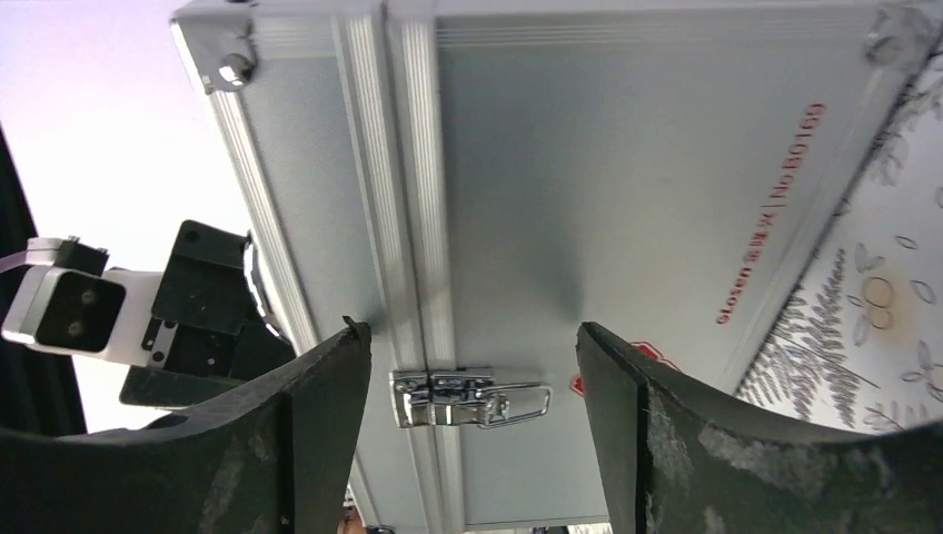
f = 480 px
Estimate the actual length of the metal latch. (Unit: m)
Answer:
0.059 metres or so.
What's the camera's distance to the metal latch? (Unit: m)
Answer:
0.171 metres or so.
